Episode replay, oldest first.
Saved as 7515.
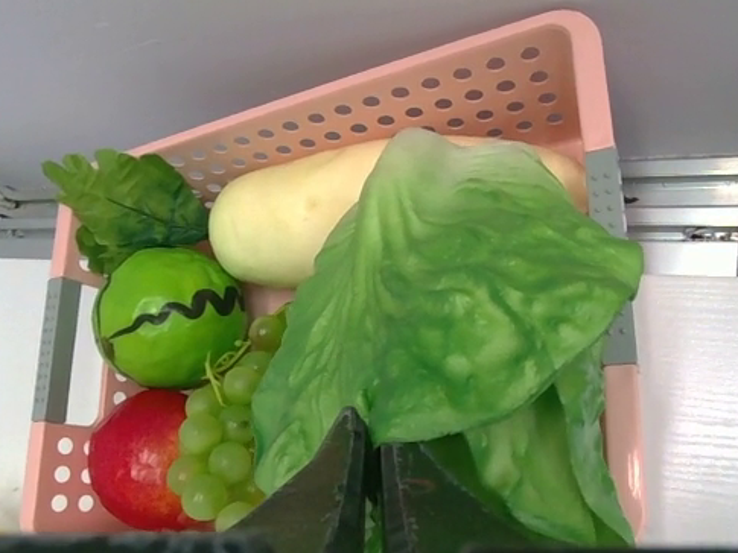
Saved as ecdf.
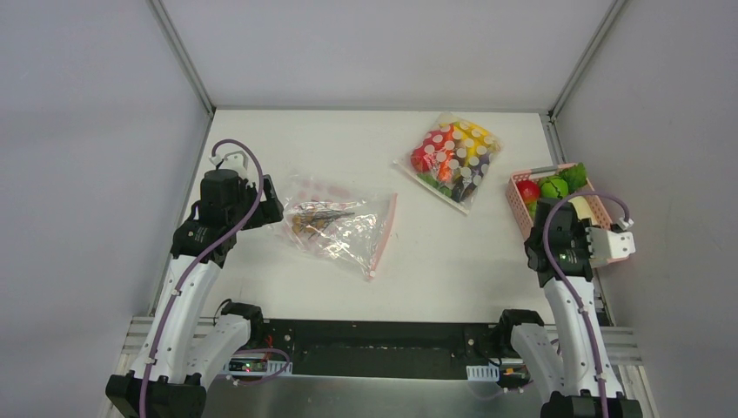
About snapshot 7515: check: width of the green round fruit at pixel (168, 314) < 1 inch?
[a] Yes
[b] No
b
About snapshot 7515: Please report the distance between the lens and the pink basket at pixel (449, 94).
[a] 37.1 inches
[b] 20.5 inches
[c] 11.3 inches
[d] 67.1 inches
c
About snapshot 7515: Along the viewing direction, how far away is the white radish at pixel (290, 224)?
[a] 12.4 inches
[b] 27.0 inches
a
